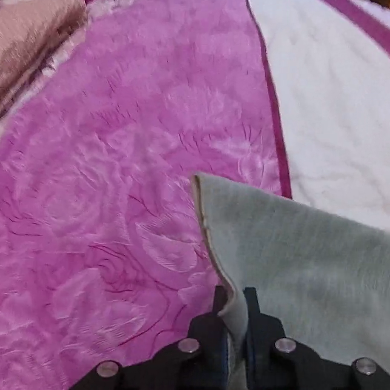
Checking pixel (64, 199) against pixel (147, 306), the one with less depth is pixel (147, 306).
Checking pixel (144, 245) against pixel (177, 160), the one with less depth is pixel (144, 245).
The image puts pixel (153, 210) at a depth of 202 mm.
